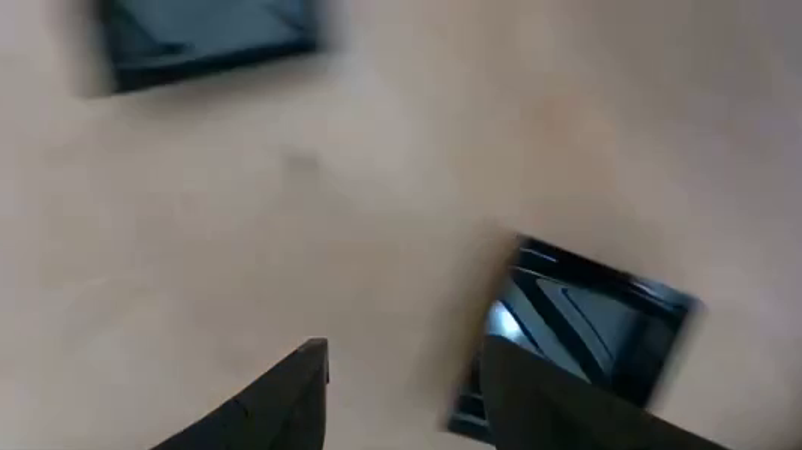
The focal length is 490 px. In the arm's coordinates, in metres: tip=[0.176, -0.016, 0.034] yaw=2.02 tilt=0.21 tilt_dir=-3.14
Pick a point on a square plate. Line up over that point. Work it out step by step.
Square plate: at (589, 333)
Going straight down, the gripper lands at: (376, 310)
Offset right in the image ≈ 0.069 m
Offset up in the image ≈ -0.008 m
Image right, in the arm's axes = (cos(yaw), sin(yaw)) = (cos(2.02), sin(2.02)) = (-0.434, 0.901)
Image up, in the arm's axes = (-sin(yaw), cos(yaw)) = (-0.901, -0.434)
Move = offset right · image right + offset up · image up = 0.069 · (-0.434, 0.901) + (-0.008) · (-0.901, -0.434) = (-0.023, 0.066) m
New position = tip + move = (0.176, -0.016) + (-0.023, 0.066) = (0.153, 0.050) m
Length of the move = √((-0.023)² + 0.066²) = 0.070 m
Lined up before the move (within 0.02 m)? 0.070 ≥ 0.02, so no
